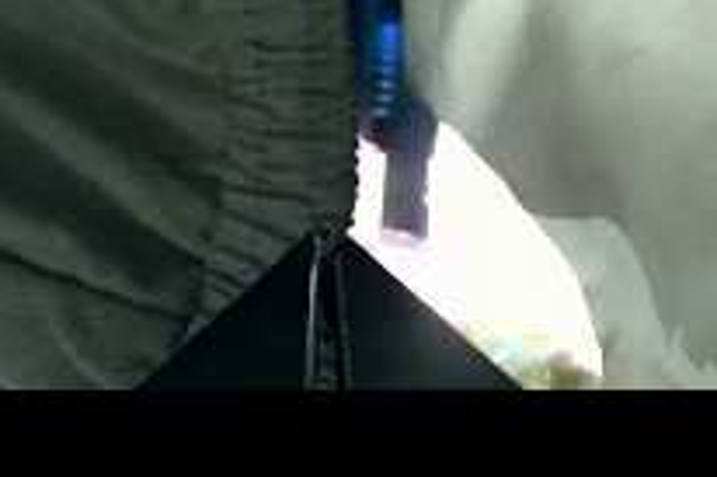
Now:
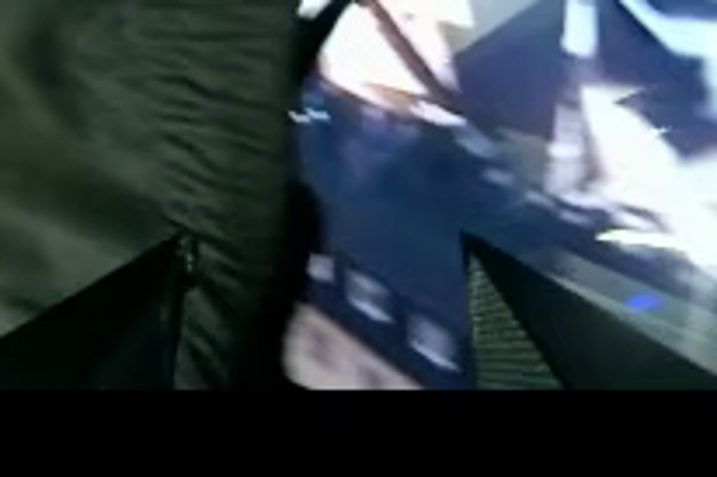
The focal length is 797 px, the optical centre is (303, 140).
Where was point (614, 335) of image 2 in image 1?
on the gripper
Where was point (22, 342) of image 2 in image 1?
on the gripper
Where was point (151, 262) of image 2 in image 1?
on the gripper
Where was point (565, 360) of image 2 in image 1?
on the gripper
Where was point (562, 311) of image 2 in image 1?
on the gripper
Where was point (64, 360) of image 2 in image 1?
on the gripper
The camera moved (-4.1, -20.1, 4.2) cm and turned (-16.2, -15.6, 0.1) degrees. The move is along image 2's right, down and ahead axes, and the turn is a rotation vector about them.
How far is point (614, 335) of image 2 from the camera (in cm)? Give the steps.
Same point in image 1: it moves with the camera, so can't triangulate
Depth ≈ 12.0 cm
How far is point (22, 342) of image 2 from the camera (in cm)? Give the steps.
Same point in image 1: it moves with the camera, so can't triangulate
Depth ≈ 10.8 cm
